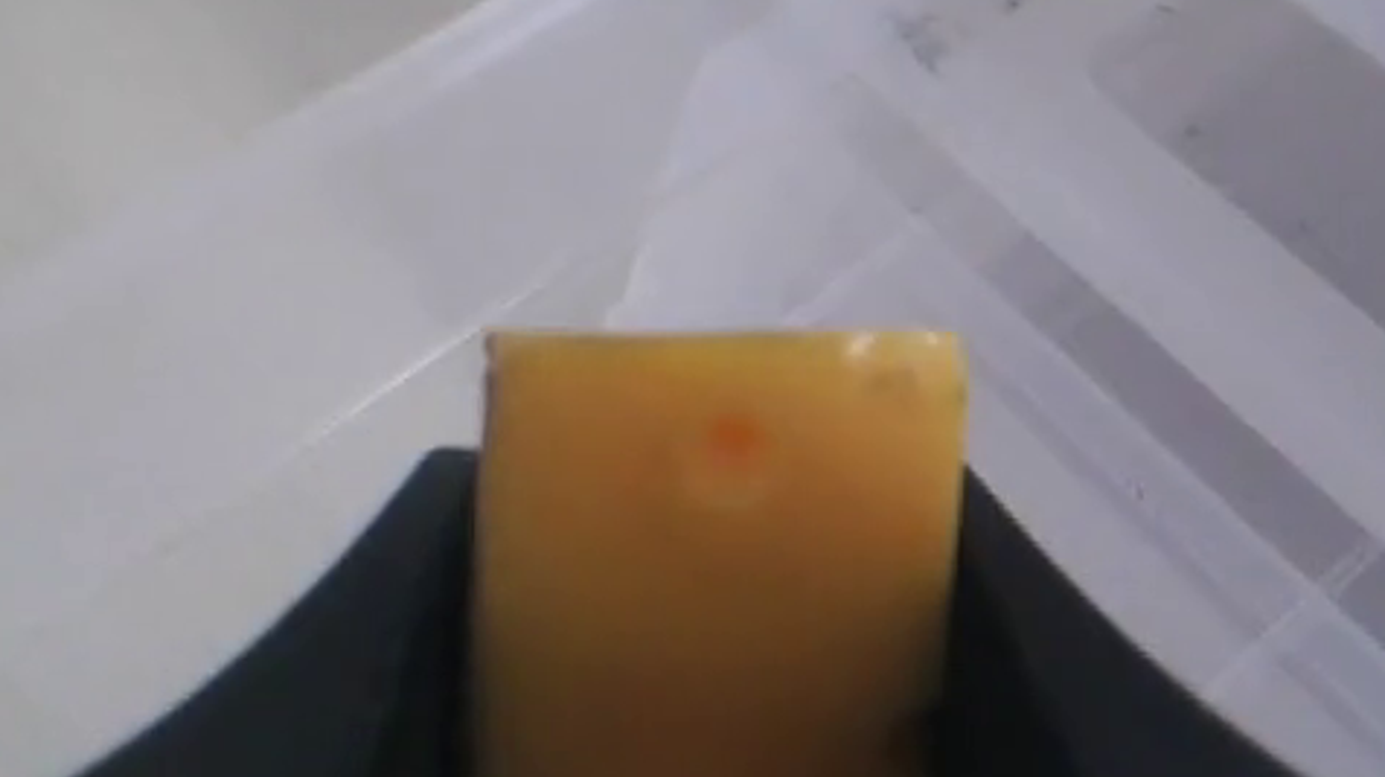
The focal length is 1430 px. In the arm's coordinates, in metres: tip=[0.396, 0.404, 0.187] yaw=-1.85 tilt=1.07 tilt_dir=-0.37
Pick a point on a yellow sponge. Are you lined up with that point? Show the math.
Yellow sponge: at (720, 618)
Where the gripper would land if it went straight down: (702, 560)
Gap right in the image: about -0.002 m
Gap up in the image: about -0.012 m
Image right, in the arm's axes = (cos(yaw), sin(yaw)) = (cos(-1.85), sin(-1.85)) = (-0.276, -0.961)
Image up, in the arm's axes = (-sin(yaw), cos(yaw)) = (0.961, -0.276)
Move = gap right * image right + gap up * image up = -0.002 * (-0.276, -0.961) + (-0.012) * (0.961, -0.276) = (-0.011, 0.005) m
Goal = tip + move = (0.396, 0.404) + (-0.011, 0.005) = (0.385, 0.409) m
Length of the move = sqrt((-0.011)^2 + 0.005^2) = 0.012 m
Lined up (within 0.02 m)? 0.012 < 0.02, so yes
